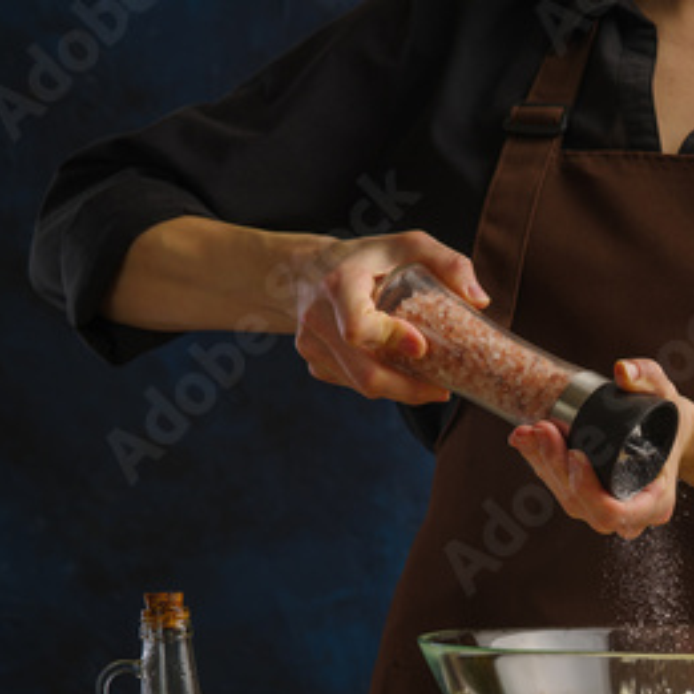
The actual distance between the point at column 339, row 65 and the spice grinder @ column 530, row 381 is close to forty-four centimetres.
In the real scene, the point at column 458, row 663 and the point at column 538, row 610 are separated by twenty-eight centimetres, point to point.
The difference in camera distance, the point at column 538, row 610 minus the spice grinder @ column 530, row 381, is twenty-eight centimetres.
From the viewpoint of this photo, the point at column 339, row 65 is one hundred eighty-four centimetres away.
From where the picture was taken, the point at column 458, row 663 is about one hundred fifty centimetres away.
